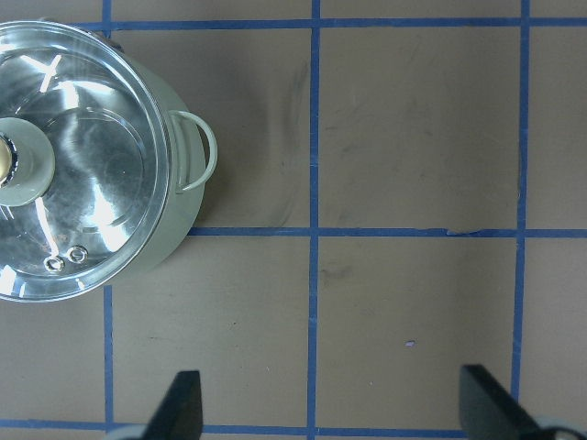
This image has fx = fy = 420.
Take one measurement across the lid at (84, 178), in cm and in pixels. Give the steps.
Physical size ≈ 22.1 cm
Edges: (84, 32), (84, 291)
Size in the image = 291 - 32 = 259 px
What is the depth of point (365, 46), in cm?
47.7
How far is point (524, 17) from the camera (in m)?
0.47
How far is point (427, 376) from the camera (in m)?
0.49
